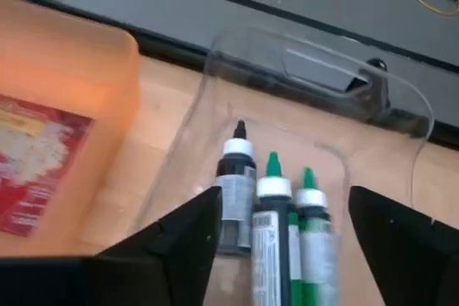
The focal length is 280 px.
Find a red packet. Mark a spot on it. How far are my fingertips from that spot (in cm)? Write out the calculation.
Where the fingertips would meet: at (289, 198), depth ≈ 10.9 cm
Red packet: at (38, 132), depth ≈ 22.8 cm
Ahead = object depth − fingertip depth = 22.8 − 10.9 = 11.9 cm
Right of the fingertips ≈ -19.8 cm
Down from the fingertips ≈ -3.5 cm
Distance = √(ahead² + right² + down²) = √(11.9² + (-19.8)² + (-3.5)²) = 23.4 cm
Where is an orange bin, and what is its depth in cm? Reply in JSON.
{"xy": [66, 59], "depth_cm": 26.2}
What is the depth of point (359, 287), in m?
0.243
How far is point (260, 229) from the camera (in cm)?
19.5
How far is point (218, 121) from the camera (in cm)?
28.4
